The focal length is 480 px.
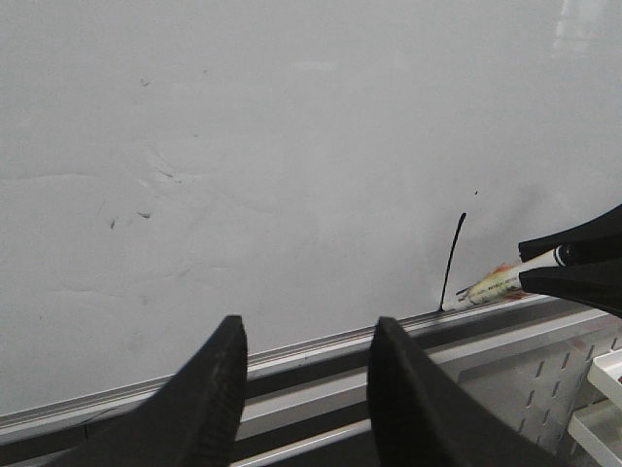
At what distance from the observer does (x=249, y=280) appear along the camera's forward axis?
0.32 metres

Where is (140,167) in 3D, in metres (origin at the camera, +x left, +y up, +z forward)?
(0.094, 0.025, 0.264)

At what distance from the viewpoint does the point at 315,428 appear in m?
0.41

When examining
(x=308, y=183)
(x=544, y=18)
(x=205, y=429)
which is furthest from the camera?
(x=544, y=18)

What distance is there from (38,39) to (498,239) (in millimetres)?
349

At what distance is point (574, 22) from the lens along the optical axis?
13.54 inches

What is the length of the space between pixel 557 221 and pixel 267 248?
269 millimetres

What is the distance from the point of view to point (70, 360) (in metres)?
0.29

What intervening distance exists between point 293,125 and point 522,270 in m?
0.18

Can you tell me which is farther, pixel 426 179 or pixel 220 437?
pixel 426 179

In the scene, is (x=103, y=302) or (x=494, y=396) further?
(x=494, y=396)

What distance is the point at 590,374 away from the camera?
22.35 inches

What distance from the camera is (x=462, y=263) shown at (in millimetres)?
396

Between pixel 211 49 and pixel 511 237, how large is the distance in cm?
29.1

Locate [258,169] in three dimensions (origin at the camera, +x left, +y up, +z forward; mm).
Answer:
(33, 27, 291)

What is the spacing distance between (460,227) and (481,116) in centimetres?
8.7

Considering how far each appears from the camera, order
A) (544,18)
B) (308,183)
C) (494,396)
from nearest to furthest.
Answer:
(308,183) < (544,18) < (494,396)

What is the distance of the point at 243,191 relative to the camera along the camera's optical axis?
293mm

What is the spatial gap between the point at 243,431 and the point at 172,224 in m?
0.18

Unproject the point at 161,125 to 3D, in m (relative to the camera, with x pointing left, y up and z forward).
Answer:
(0.081, 0.048, 0.259)

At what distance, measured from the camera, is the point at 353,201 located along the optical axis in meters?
0.33

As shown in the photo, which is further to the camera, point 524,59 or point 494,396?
point 494,396

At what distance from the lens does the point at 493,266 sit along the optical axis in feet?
1.36
